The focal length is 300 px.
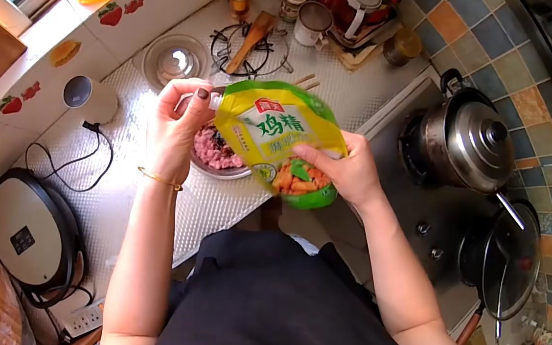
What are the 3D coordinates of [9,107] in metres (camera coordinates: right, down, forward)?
(-0.552, -0.143, 0.438)

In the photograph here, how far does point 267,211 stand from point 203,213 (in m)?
0.75

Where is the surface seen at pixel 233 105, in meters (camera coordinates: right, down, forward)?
(-0.047, -0.076, 0.335)

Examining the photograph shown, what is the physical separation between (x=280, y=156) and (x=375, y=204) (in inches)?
5.43

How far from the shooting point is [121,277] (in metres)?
0.31

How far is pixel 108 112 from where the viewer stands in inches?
24.99

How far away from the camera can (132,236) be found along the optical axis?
12.44 inches

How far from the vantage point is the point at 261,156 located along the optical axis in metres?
0.39

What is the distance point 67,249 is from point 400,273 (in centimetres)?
66.3

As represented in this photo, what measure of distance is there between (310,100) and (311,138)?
7.6 cm

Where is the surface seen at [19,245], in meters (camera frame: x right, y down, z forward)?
(-0.600, 0.180, 0.507)

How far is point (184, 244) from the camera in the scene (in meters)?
0.68

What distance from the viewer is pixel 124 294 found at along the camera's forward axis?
30.8 centimetres

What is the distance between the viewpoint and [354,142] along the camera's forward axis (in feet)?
1.18

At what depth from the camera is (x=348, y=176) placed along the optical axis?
0.36 m

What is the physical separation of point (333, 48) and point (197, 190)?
51.4cm

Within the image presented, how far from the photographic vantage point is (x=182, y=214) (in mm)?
677

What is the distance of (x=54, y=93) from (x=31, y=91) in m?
0.07
